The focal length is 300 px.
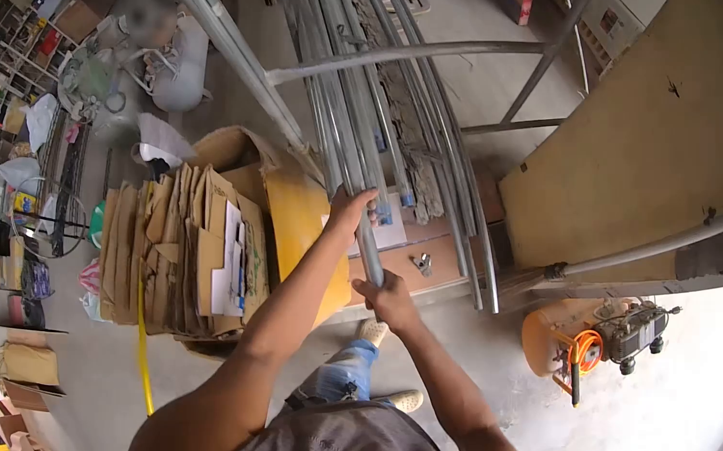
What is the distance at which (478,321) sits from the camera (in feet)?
4.206

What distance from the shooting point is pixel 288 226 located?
33.17 inches

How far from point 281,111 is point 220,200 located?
0.226 m

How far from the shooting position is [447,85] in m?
1.392

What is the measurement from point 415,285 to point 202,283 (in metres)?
0.911

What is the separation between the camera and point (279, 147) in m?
0.891

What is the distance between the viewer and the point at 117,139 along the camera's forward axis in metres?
1.320

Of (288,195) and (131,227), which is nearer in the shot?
(131,227)

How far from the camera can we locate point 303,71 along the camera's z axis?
45.5cm

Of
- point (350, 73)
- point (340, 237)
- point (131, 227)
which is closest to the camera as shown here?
point (340, 237)

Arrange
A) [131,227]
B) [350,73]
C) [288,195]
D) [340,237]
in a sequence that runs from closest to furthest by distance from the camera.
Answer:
1. [340,237]
2. [131,227]
3. [350,73]
4. [288,195]

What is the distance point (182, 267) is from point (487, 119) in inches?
66.35

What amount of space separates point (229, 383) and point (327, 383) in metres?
0.415

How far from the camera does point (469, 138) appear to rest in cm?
125.0

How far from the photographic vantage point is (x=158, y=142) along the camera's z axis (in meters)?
0.570

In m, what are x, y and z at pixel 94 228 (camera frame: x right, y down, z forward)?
(-1.399, 0.033, 1.086)

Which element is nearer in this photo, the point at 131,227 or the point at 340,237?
the point at 340,237

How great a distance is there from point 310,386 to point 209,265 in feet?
1.180

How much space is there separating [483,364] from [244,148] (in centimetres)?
144.9

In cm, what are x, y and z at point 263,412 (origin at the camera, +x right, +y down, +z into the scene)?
(-10.3, 20.7, 26.4)

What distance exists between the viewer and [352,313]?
127.6cm

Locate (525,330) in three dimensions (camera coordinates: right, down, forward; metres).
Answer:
(0.756, 0.485, 1.150)
